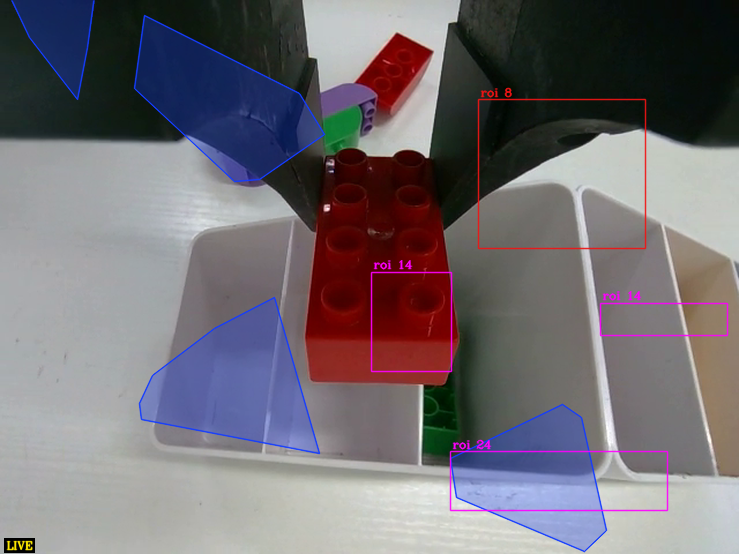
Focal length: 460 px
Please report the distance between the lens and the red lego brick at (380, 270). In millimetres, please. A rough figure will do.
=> About 108 millimetres.
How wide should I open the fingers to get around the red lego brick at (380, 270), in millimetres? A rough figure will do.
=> About 32 millimetres.
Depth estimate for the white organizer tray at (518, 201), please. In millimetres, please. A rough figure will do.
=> About 164 millimetres.
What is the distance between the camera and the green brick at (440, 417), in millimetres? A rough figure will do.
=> About 224 millimetres.
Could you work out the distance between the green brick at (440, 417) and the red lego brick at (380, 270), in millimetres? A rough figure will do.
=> About 139 millimetres.
